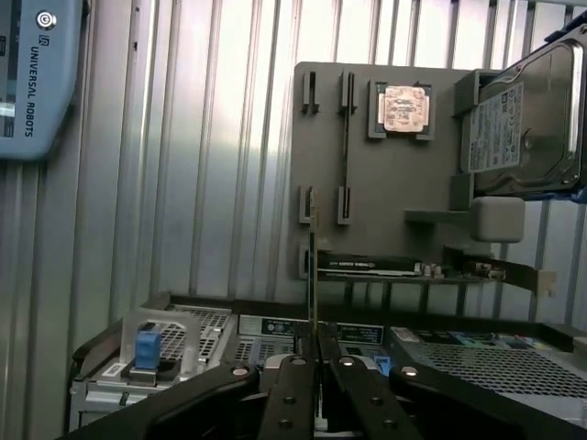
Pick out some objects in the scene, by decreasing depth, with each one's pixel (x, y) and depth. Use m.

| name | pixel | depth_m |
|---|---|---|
| gray plastic holder | [304, 196] | 0.351 |
| gray plastic holder | [375, 129] | 0.349 |
| gray plastic holder | [311, 99] | 0.347 |
| computer processor chip | [406, 108] | 0.347 |
| gray plastic holder | [466, 91] | 0.338 |
| silver hard drive | [524, 135] | 0.263 |
| gray plastic holder | [191, 324] | 0.233 |
| gray plastic holder | [488, 219] | 0.228 |
| metal server chassis | [432, 385] | 0.093 |

